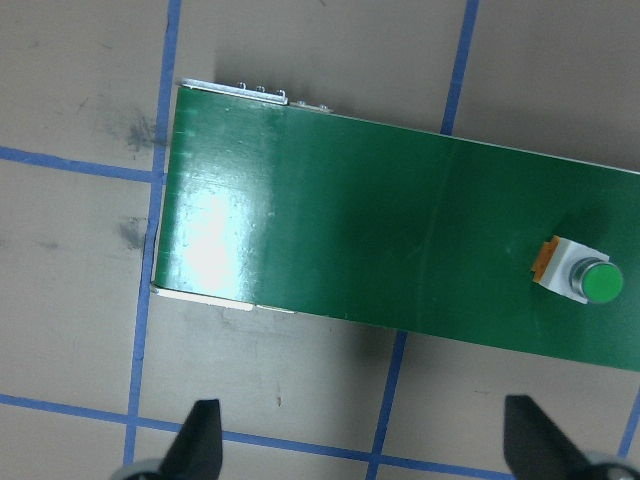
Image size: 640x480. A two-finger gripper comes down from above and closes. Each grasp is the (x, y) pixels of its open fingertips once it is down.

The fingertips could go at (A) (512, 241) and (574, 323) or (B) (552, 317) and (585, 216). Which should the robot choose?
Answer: B

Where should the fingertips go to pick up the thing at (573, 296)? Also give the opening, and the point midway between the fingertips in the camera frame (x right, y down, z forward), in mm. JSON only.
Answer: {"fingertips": [[542, 319], [601, 217]], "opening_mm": 86, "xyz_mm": [182, 24, 342]}

